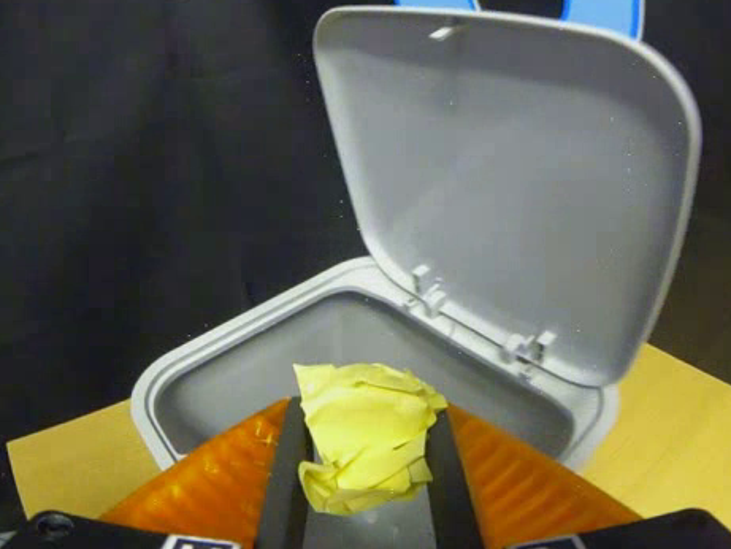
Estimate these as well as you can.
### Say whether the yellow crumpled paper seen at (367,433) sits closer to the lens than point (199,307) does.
yes

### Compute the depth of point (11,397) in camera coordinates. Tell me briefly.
Close to 0.999 metres.

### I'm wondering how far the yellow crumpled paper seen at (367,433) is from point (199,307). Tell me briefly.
Somewhere around 1.030 metres.

